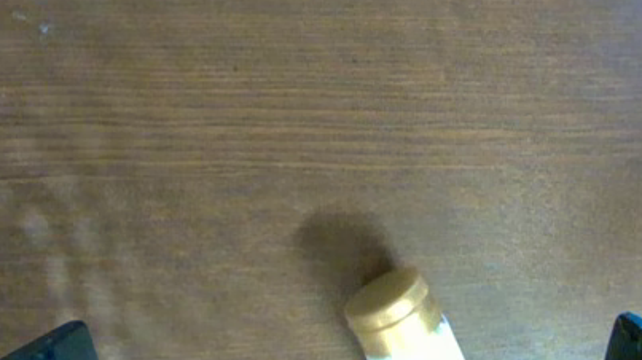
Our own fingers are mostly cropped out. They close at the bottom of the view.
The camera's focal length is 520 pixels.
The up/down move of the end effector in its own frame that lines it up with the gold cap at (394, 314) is 0.110 m down.
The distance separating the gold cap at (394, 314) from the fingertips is 0.172 m.
